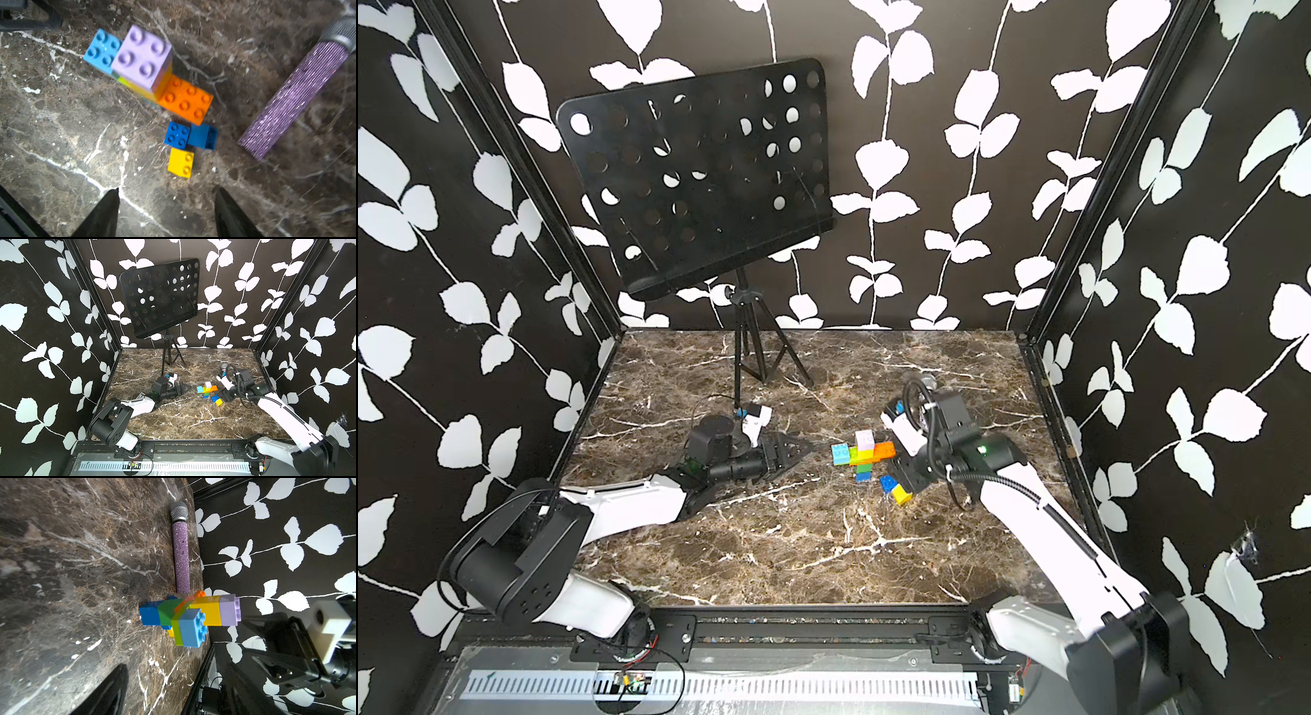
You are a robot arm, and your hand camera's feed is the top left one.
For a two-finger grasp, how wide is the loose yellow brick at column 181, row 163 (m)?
~0.034 metres
